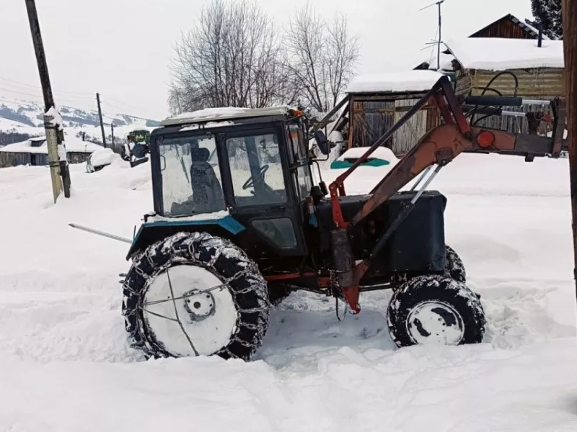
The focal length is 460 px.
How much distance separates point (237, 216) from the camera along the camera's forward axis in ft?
13.3

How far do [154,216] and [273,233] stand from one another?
1.12m

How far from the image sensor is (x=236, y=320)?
12.4 ft

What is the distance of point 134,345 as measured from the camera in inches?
156

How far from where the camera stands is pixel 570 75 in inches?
88.3

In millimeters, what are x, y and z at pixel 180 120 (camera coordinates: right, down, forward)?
(-945, -836, 3997)

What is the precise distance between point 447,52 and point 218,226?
23403 mm

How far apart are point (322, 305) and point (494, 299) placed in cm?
186

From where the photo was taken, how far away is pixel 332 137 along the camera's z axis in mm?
16756

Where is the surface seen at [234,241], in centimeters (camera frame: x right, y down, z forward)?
(-49, 23, 419)

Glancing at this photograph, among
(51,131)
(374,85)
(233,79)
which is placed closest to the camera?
(51,131)

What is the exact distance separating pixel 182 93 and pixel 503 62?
42.4 ft

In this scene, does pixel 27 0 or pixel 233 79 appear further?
pixel 233 79

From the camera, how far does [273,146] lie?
3.87 meters

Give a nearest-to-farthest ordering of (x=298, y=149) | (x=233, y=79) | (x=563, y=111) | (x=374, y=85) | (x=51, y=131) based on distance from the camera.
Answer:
(x=563, y=111) → (x=298, y=149) → (x=51, y=131) → (x=374, y=85) → (x=233, y=79)

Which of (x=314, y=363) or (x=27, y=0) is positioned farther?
(x=27, y=0)

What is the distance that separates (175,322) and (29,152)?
57.0 metres

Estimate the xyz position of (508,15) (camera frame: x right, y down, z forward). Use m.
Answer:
(12.90, -11.77, 26.81)

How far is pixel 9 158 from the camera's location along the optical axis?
51.6 m

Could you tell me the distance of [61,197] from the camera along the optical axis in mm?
10163

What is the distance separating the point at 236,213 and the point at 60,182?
7699 mm

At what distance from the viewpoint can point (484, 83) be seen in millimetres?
16132

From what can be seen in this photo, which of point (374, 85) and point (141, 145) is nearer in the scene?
point (141, 145)
